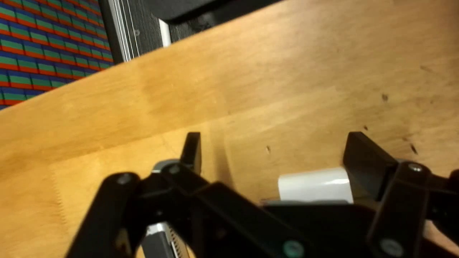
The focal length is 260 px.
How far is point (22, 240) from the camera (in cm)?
27.4
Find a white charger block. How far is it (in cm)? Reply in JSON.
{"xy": [316, 185], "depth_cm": 16.0}
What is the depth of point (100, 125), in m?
0.24
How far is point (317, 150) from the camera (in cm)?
18.4
